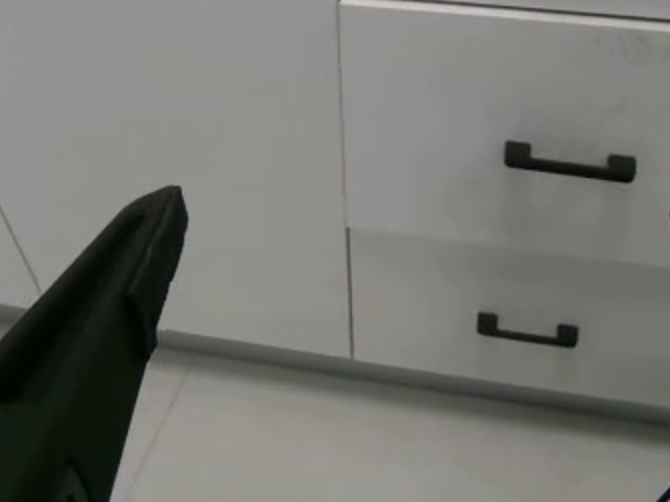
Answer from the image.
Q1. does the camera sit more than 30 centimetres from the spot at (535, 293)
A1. Yes.

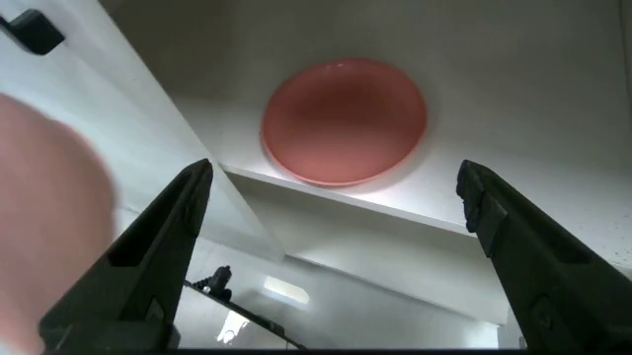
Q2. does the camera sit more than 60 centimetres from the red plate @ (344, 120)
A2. No.

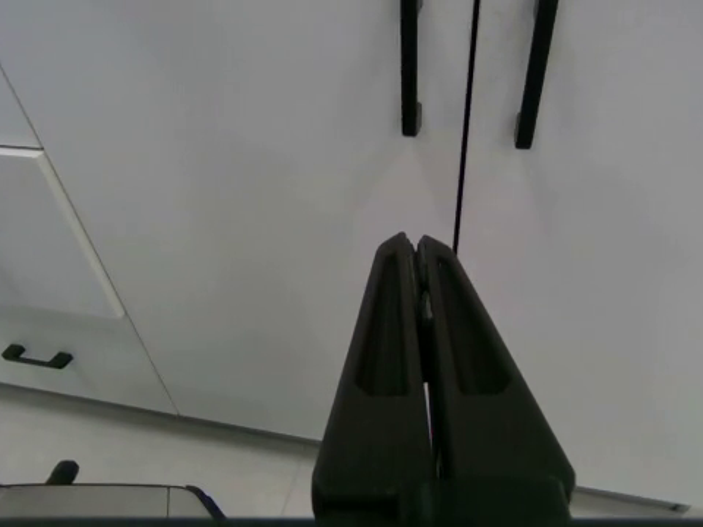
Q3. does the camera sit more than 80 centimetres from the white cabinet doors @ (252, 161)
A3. No.

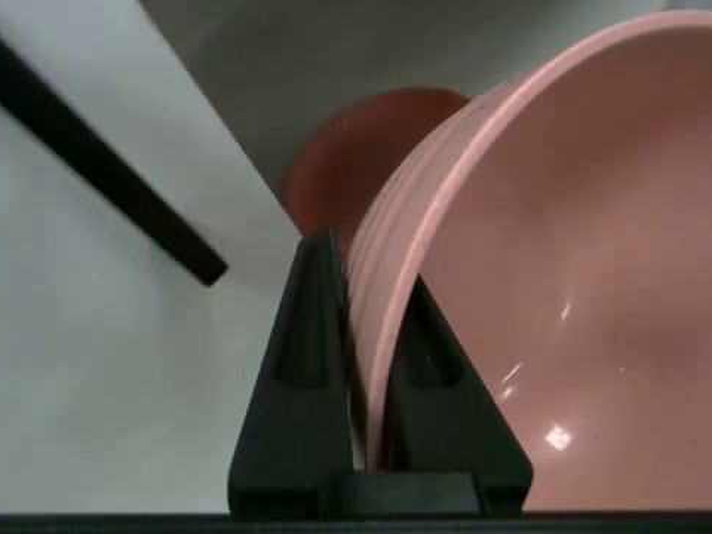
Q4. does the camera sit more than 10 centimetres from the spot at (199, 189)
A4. Yes.

